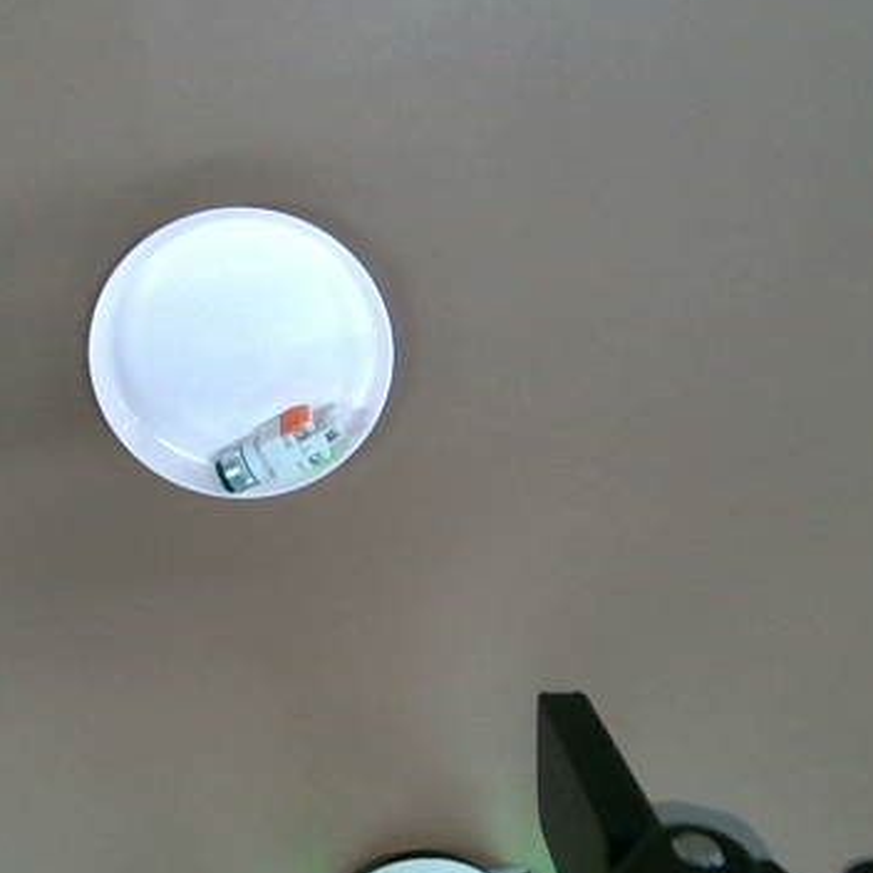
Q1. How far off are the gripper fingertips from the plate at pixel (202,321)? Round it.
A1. 0.44 m

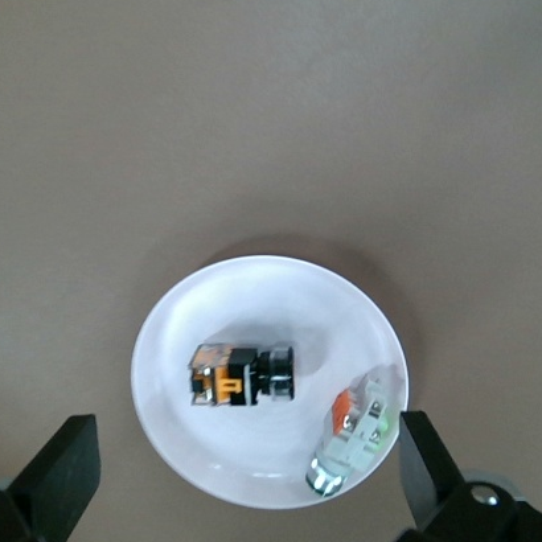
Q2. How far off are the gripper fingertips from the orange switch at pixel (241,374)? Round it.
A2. 0.16 m

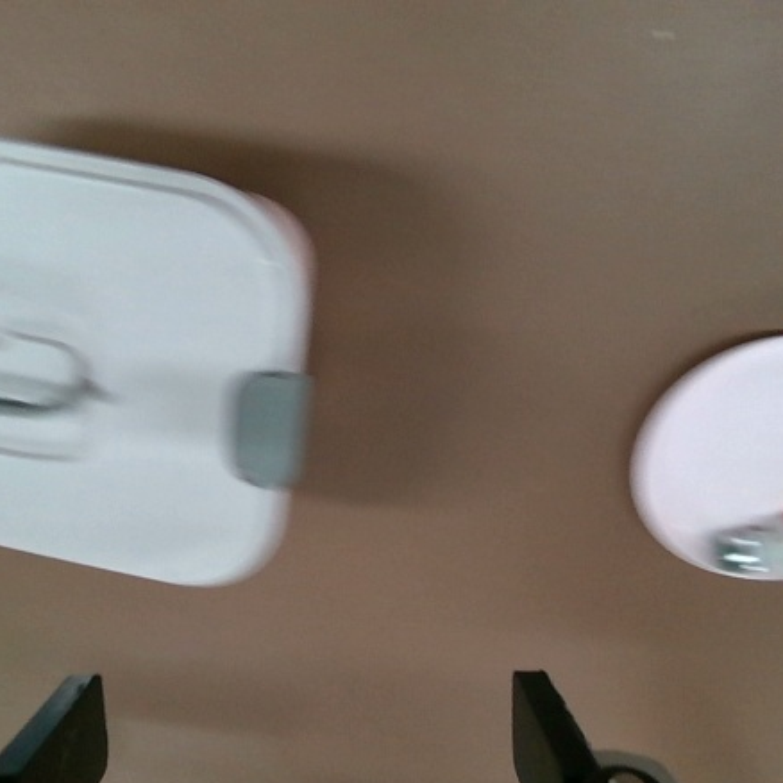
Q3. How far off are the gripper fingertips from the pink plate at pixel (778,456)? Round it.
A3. 0.44 m

